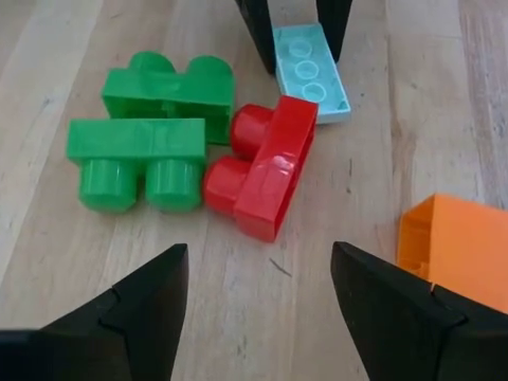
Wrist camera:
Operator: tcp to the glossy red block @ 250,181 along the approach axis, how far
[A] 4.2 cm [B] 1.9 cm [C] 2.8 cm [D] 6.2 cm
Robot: [A]
